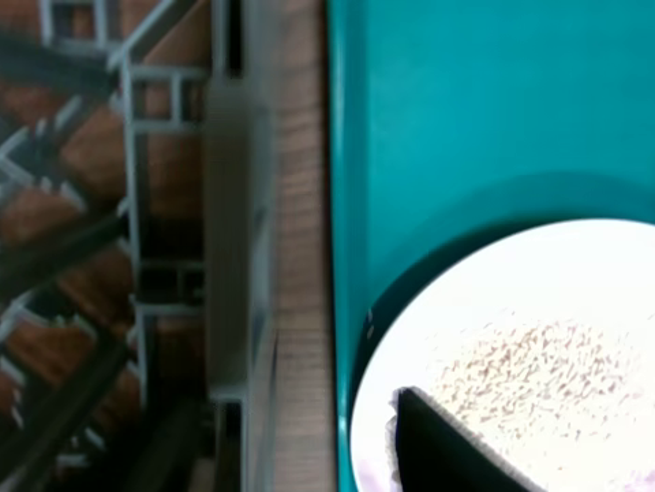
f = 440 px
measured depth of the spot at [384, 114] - 18.3 centimetres
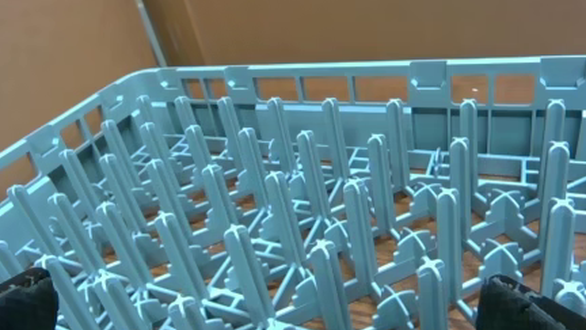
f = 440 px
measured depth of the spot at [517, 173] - 36.7 centimetres
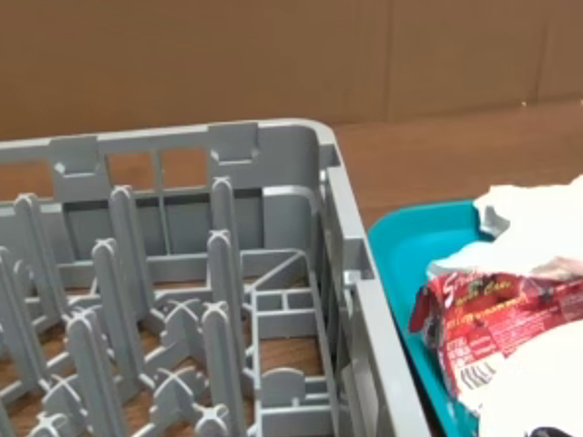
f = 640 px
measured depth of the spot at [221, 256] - 28.8 centimetres
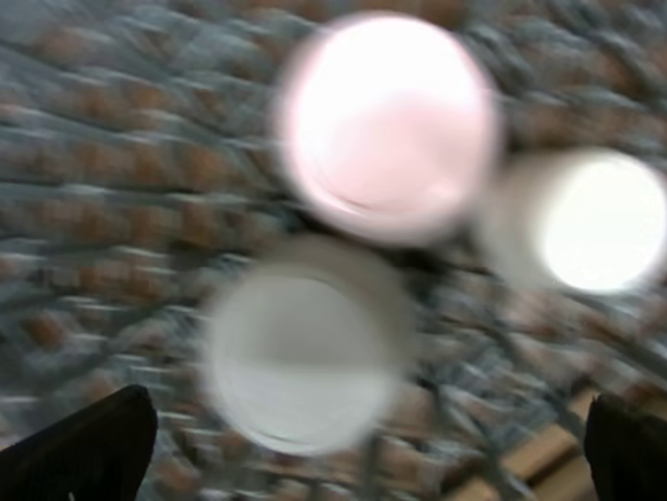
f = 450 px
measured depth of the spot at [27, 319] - 32.9 centimetres
